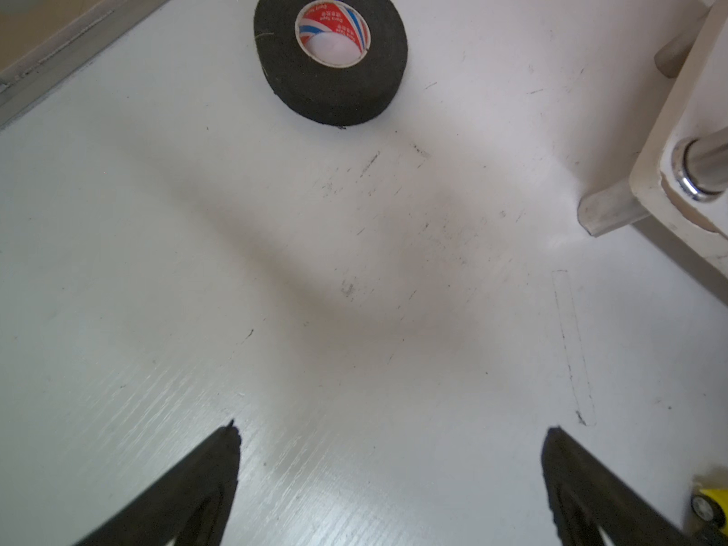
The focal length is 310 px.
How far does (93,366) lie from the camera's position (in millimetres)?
156

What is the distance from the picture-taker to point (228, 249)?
17.1 centimetres

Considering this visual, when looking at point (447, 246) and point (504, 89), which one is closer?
point (447, 246)

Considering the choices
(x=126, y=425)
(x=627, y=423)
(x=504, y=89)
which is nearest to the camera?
(x=126, y=425)

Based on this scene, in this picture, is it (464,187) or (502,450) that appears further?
(464,187)

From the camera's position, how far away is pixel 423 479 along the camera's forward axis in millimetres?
160

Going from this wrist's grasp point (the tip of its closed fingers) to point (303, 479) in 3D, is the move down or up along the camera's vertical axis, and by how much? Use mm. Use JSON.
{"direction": "down", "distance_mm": 46}

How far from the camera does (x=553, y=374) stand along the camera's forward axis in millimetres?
176

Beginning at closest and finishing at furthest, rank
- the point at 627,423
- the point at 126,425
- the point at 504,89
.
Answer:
the point at 126,425 < the point at 627,423 < the point at 504,89

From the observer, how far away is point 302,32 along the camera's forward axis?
188 millimetres

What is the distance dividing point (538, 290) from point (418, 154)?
111mm

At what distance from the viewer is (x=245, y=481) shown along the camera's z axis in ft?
0.503

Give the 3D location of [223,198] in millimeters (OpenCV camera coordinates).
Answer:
(-76, -39, 175)

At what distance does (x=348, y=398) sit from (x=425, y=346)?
0.049m

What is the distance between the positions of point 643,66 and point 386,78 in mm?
223

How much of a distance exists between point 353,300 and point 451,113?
13.4 centimetres

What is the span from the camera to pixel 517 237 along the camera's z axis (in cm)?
18.9

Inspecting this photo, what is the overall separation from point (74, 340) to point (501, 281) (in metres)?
0.225

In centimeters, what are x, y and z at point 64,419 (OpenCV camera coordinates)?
(-13.5, 6.2, 15.2)

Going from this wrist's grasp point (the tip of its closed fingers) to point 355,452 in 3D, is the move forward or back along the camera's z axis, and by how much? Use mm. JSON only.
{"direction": "forward", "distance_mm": 64}

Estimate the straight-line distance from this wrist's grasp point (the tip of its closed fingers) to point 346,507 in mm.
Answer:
87

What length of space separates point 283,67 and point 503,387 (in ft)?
0.691

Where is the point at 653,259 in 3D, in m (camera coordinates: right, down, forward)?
(0.204, -0.009, 0.197)

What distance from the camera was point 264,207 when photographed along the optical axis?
177 mm

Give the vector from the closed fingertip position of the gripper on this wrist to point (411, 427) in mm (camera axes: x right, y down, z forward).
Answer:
(17, 29, 69)

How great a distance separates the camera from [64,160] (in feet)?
0.562

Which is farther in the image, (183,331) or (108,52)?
(108,52)
